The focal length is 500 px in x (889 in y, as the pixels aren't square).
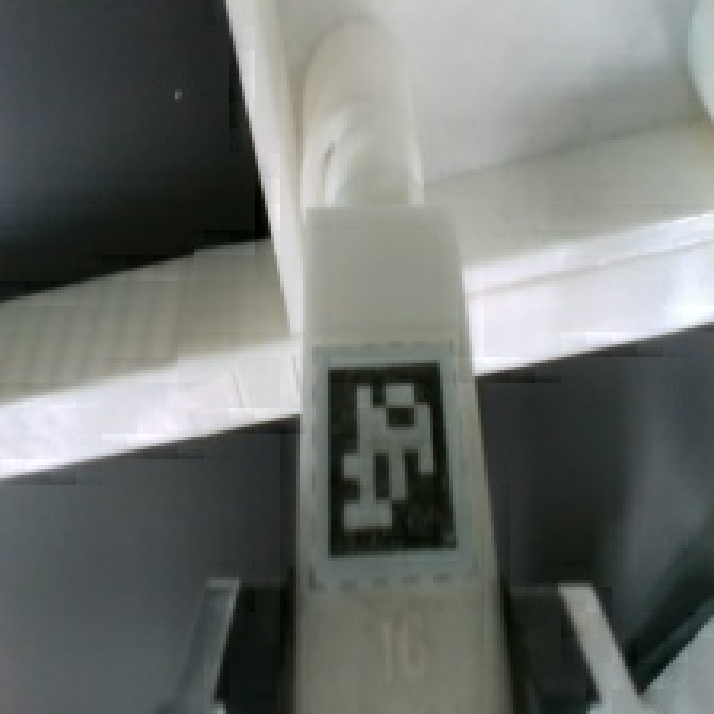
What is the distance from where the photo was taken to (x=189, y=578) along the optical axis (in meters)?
0.26

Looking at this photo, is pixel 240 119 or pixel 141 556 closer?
pixel 240 119

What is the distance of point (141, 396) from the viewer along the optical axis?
0.16m

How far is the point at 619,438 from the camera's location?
232 mm

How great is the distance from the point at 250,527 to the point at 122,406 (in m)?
0.10

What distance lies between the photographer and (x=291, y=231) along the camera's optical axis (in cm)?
13.9

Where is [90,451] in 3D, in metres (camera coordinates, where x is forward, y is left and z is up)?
(0.171, 0.092, -0.019)

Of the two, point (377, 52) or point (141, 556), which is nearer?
point (377, 52)

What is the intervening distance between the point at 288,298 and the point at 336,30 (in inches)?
1.77

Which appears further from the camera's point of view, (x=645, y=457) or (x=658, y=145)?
(x=645, y=457)

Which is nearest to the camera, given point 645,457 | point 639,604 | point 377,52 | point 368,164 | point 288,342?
point 368,164

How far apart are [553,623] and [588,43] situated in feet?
0.36

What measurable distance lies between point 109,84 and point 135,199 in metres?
0.02

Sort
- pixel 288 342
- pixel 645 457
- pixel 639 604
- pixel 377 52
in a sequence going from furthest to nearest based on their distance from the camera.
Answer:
pixel 639 604 → pixel 645 457 → pixel 288 342 → pixel 377 52

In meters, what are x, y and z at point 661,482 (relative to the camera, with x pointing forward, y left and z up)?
(0.249, -0.148, -0.037)

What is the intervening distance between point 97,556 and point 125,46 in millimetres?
164

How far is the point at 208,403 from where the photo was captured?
0.16 meters

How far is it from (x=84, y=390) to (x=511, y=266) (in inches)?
5.28

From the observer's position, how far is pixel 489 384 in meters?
0.21

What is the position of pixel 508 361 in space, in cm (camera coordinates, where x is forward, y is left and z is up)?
(16.4, -4.8, -0.2)

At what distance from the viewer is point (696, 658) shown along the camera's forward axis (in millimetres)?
309

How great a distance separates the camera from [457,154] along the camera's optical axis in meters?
0.16

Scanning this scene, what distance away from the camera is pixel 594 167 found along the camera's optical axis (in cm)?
15.8
